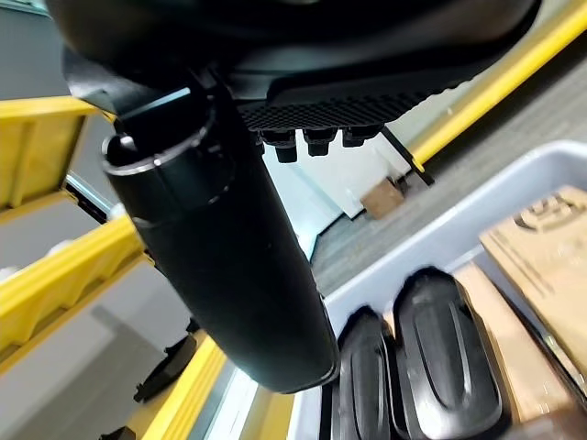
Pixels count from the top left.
Work out which of the point at (304,349) and the point at (413,91) is closer to the camera.
Options: the point at (304,349) | the point at (413,91)
the point at (413,91)
what depth is the point at (174,278) at
Options: 3.9 centimeters | 2.3 centimeters | 11.5 centimeters | 6.7 centimeters
6.7 centimeters
Where along the depth axis is the point at (232,250), counting from the camera?
Options: 6.3 centimeters | 3.9 centimeters | 16.2 centimeters | 10.1 centimeters
6.3 centimeters
Give me the direct distance from the point at (232,250) to the point at (238,300).
1.5 centimeters
In this picture, how far from the camera is the point at (238,300)?
Options: 3.5 centimeters | 7.0 centimeters
7.0 centimeters
What's the distance to the point at (252,137) from the camera position?
Options: 11.1 centimeters | 3.6 centimeters | 6.4 centimeters
6.4 centimeters
How far does the point at (192,248) lie from the point of view of this shot?
Options: 25.3 centimeters | 3.0 centimeters | 6.1 centimeters | 12.4 centimeters
6.1 centimeters
distance the point at (252,137) and the point at (192,248)
Options: 10.0 centimeters | 5.4 centimeters | 2.9 centimeters
2.9 centimeters
